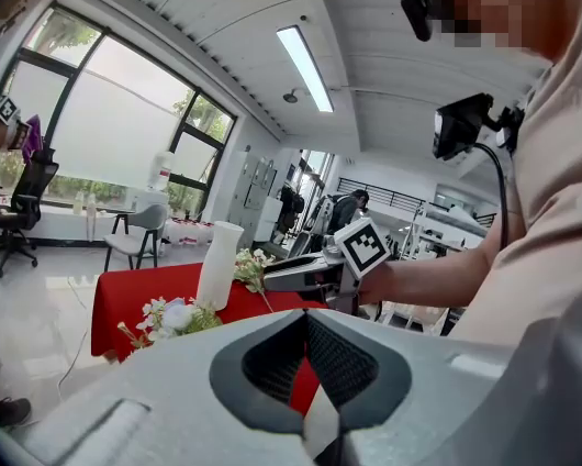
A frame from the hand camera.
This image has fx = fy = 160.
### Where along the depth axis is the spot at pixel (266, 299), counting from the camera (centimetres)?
Around 58.6 cm.

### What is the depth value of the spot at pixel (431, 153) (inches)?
I'd estimate 84.9 in.

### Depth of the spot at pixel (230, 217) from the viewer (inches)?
Depth: 109.0 in.

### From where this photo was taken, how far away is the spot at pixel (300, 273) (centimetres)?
Somewhere near 23.3 cm.

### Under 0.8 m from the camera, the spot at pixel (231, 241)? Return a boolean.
true

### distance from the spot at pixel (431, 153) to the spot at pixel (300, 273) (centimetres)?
Around 343.0 cm, point to point.

